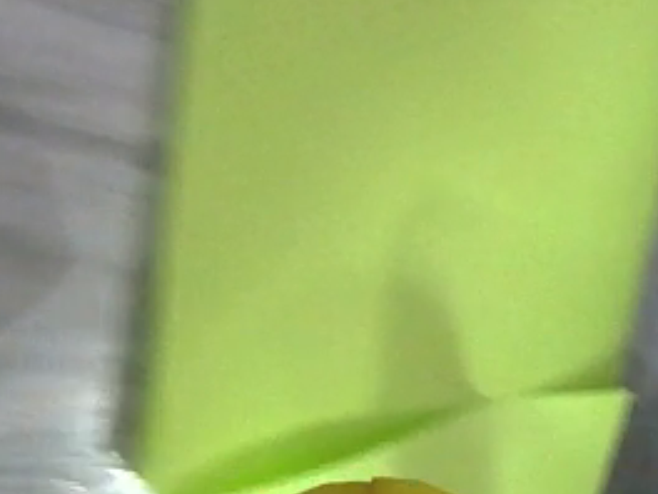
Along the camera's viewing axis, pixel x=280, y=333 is 0.13 m out.
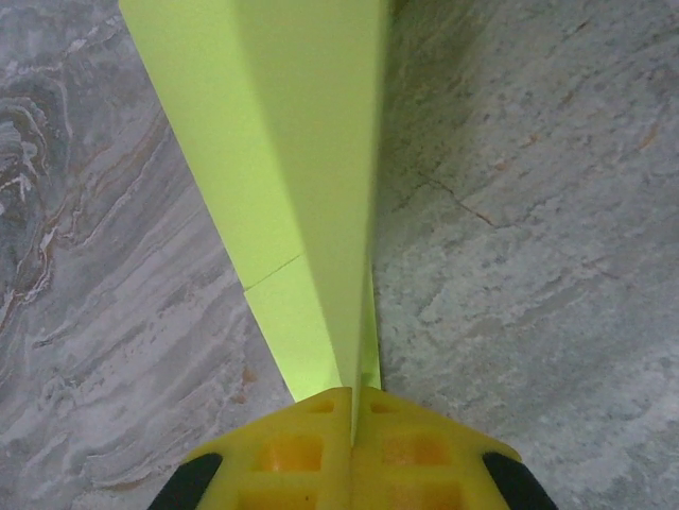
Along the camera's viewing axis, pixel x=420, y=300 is 0.10 m out.
